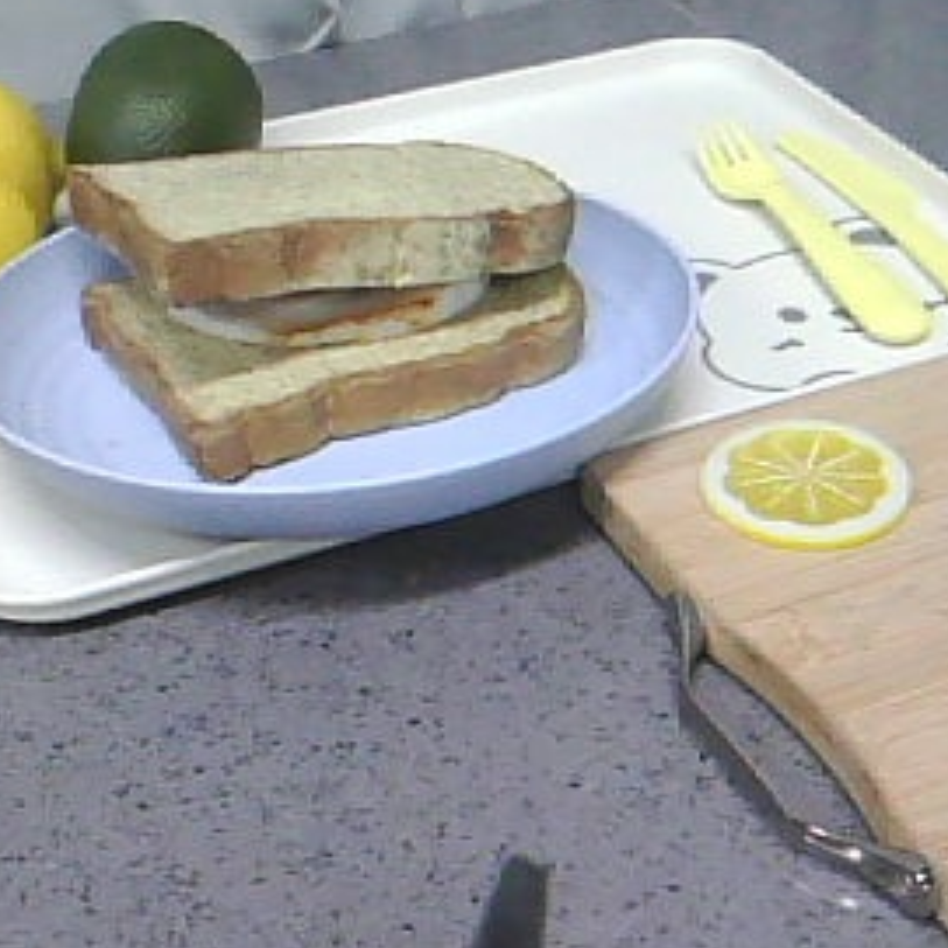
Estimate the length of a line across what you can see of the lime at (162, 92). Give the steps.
Real span ~ 6.4 cm
Edges: (78, 92), (260, 92)
Span in pixels = 260 - 78 = 182 px
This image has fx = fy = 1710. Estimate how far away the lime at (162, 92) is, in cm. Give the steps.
Distance = focal length * real span / span in pixels = 1710 * 6.4 / 182 = 60.1 cm
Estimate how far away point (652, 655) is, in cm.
45.2
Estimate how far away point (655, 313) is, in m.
0.527
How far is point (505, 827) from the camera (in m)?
0.407
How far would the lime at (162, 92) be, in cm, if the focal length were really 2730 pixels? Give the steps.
Distance = focal length * real span / span in pixels = 2730 * 6.4 / 182 = 96.0 cm
